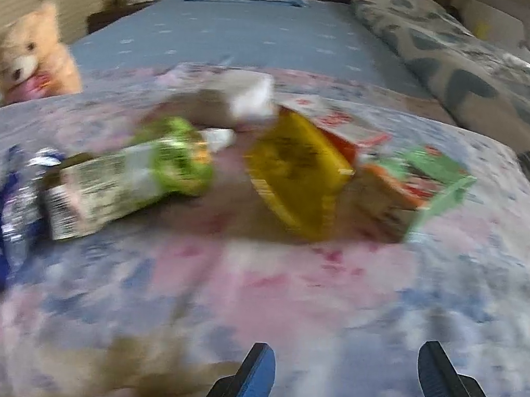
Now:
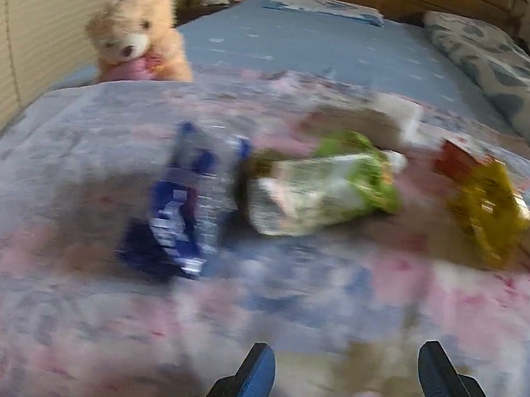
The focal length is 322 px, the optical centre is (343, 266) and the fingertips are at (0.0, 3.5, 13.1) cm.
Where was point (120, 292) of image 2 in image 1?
out of view
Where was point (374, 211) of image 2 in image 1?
[171, 196]
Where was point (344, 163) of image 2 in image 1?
[138, 153]
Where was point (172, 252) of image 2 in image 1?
out of view
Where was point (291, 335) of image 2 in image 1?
[70, 333]
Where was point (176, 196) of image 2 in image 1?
out of view
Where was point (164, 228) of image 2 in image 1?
out of view
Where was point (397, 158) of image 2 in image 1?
[220, 135]
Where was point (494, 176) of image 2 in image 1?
[291, 132]
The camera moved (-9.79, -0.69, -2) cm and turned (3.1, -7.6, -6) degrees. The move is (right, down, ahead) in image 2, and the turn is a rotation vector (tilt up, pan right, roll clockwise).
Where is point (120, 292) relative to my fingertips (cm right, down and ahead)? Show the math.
In image 1: out of view, so can't triangulate
Depth ≈ 14.1 cm
Right of the camera ≈ -11.9 cm
Down from the camera ≈ 1.4 cm
Offset = (right, down, depth) − fingertips = (-11.9, 1.4, 14.1) − (0.0, 3.5, 13.1) = (-11.9, -2.1, 1.0) cm
Is that point where the fingertips would close? no
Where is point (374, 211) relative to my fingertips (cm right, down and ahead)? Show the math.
In image 1: (171, 196)
Lens distortion: too large to triangulate
Depth ≈ 22.1 cm
Right of the camera = (x − centre x) × depth ÷ focal length = (374 − 343) × 22.1 ÷ 322 = 2.1 cm
Down from the camera = (y − centre y) × depth ÷ focal length = (211 − 266) × 22.1 ÷ 322 = -3.8 cm
Offset = (right, down, depth) − fingertips = (2.1, -3.8, 22.1) − (0.0, 3.5, 13.1) = (2.1, -7.3, 9.0) cm
Is that point where the fingertips would close? no
